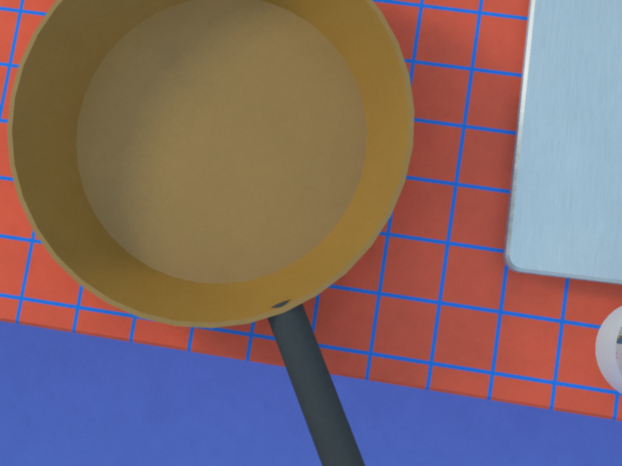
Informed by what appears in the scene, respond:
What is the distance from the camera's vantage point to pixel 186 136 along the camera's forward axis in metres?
0.514

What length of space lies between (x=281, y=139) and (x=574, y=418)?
74.0 cm

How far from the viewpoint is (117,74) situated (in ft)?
1.711

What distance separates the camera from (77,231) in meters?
0.493

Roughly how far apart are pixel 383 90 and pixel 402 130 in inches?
1.30

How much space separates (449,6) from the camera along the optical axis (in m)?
0.516

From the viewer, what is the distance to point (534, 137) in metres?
0.490

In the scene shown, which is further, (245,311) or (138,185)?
(138,185)

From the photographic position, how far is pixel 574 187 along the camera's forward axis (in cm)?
48.5

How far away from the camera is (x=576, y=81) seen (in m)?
0.492

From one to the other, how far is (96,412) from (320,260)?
2.430 ft

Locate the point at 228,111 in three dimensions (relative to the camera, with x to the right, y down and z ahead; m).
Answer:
(-0.053, -0.077, 0.514)

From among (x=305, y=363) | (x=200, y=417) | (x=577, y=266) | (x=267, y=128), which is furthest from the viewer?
(x=200, y=417)

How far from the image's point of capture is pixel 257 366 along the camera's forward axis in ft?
3.641

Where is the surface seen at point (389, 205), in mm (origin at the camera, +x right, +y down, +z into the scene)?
(45, -16, 460)

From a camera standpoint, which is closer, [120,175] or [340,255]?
[340,255]

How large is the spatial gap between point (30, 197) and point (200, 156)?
10.5 centimetres
